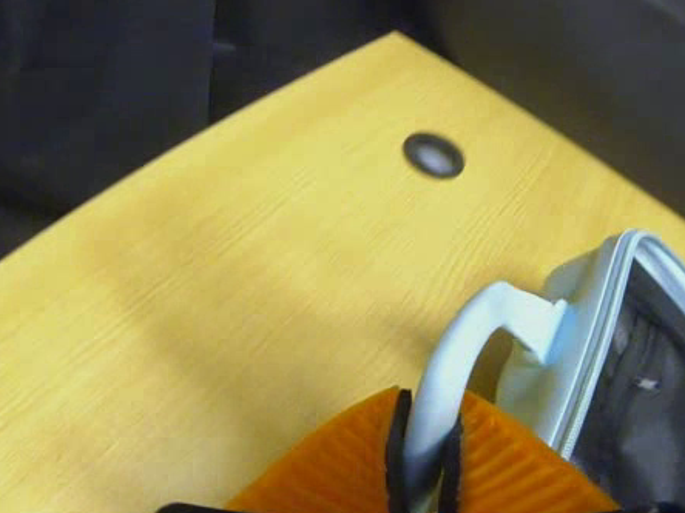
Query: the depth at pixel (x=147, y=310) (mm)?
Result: 264 mm
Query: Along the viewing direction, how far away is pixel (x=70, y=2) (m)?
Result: 0.435 m
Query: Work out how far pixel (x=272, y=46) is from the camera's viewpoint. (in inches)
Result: 22.1 in
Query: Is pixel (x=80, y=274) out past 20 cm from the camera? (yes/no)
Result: yes
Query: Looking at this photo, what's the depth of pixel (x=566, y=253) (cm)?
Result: 35.3 cm
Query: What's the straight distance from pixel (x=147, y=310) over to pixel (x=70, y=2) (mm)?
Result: 448 mm
